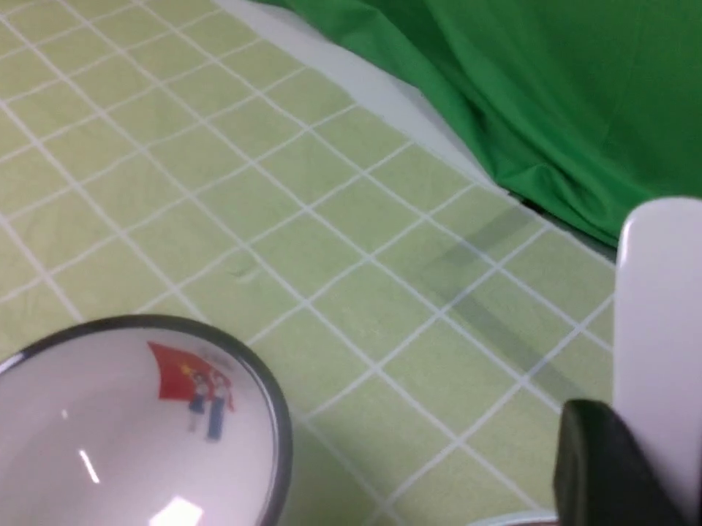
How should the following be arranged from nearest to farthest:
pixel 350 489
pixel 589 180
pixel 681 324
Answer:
pixel 681 324, pixel 350 489, pixel 589 180

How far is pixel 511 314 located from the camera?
27.6cm

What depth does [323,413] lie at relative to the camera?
24.8 centimetres

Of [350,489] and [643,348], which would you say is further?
[350,489]

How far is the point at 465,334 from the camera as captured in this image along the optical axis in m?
0.27

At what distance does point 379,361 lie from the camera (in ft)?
0.86

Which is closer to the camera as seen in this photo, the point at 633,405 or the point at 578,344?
the point at 633,405

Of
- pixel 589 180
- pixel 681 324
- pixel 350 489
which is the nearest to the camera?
pixel 681 324

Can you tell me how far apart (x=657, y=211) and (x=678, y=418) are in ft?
0.11

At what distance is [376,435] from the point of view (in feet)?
0.79

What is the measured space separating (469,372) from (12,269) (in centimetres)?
20.2

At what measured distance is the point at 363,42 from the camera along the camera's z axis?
40.3 cm

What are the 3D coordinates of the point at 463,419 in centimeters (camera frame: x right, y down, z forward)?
(4.2, 5.8, 24.4)

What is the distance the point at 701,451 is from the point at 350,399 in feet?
0.53

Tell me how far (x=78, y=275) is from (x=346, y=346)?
12.3 centimetres

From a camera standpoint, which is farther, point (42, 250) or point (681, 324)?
point (42, 250)

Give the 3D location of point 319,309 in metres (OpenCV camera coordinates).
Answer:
(-0.013, 0.020, 0.281)

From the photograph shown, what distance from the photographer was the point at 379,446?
9.38 inches

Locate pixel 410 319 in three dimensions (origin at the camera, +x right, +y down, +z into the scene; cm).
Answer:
(2.5, 2.4, 27.6)

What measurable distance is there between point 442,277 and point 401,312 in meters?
0.03

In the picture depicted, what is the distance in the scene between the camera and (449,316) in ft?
0.91

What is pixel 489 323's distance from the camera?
0.27 m

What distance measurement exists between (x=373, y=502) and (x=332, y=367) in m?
0.06
